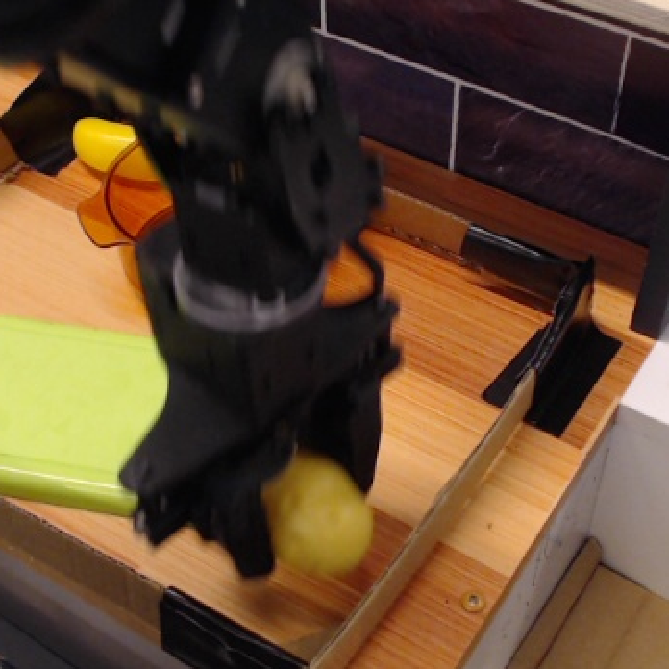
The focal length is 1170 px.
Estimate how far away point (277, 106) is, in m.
0.246
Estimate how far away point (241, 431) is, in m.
0.326
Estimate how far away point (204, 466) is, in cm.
32.1
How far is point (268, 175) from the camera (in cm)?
28.0
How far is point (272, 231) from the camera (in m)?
0.279
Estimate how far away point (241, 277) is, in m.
0.292
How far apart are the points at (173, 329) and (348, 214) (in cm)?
6.8
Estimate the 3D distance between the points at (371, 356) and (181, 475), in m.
0.079
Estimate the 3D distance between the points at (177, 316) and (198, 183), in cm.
5.6
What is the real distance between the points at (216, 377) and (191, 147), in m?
0.067
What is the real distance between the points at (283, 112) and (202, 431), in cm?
11.2
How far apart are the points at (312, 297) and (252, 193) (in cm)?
3.6
